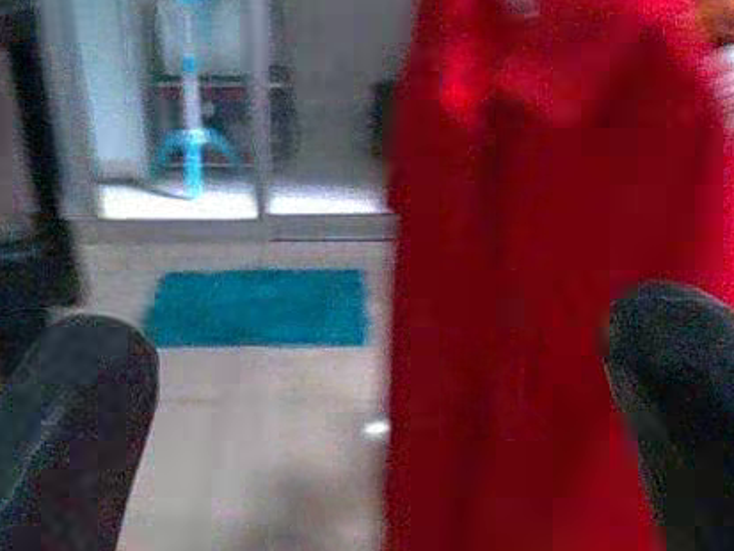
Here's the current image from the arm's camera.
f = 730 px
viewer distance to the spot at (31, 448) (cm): 6.8
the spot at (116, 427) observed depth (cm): 8.4
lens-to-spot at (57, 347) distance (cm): 8.4
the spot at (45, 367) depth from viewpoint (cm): 8.0
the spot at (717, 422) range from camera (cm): 7.8
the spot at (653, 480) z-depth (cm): 9.2
